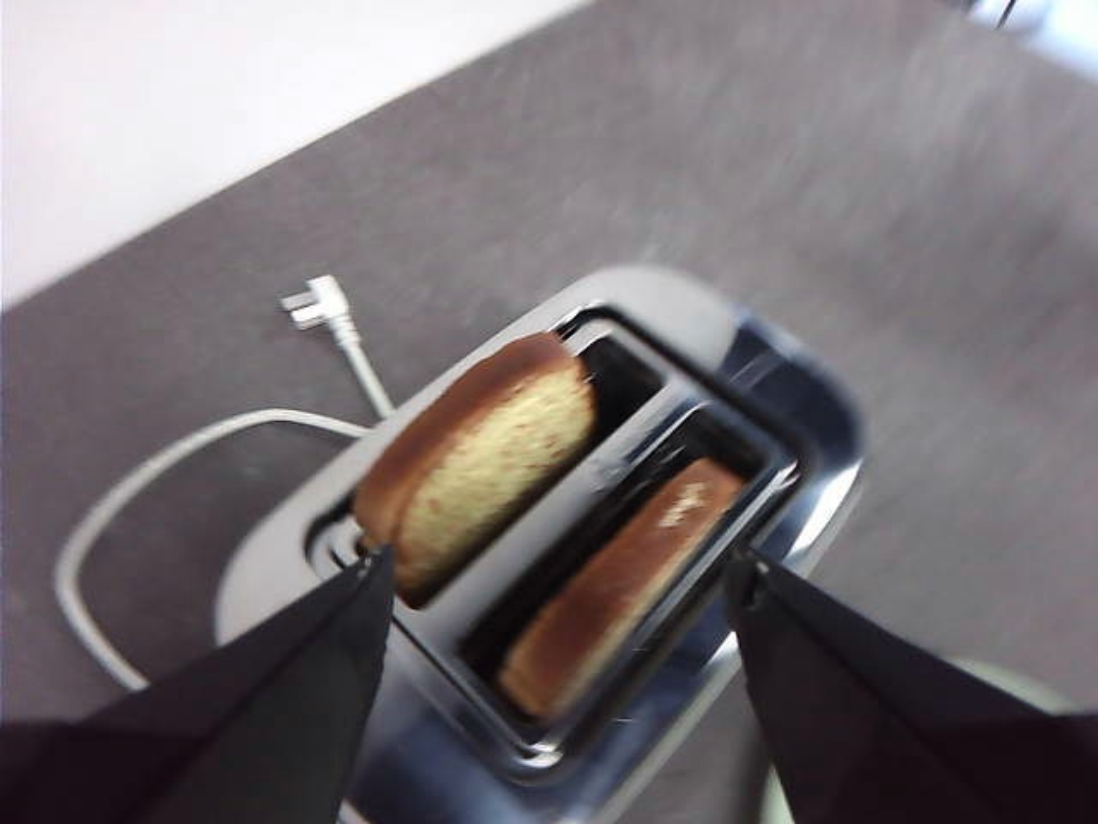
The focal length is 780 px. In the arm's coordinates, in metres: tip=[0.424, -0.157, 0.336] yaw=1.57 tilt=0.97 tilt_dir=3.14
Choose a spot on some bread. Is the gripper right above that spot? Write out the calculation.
Bread: pixel (580, 627)
Going straight down, the gripper lands at: (561, 746)
Gap right in the picture ~ 0.007 m
Gap up in the picture ~ 0.035 m
Picture right, in the arm's axes = (cos(yaw), sin(yaw)) = (cos(1.57), sin(1.57)) = (0.001, 1.000)
Picture up, in the arm's axes = (-sin(yaw), cos(yaw)) = (-1.000, 0.001)
Move = gap right * picture right + gap up * picture up = 0.007 * (0.001, 1.000) + 0.035 * (-1.000, 0.001) = (-0.035, 0.007) m
Goal = tip + move = (0.424, -0.157) + (-0.035, 0.007) = (0.389, -0.150) m
Distance to move = sqrt((-0.035)**2 + 0.007**2) = 0.036 m
Lined up (within 0.02 m)? 0.036 >= 0.02, so no
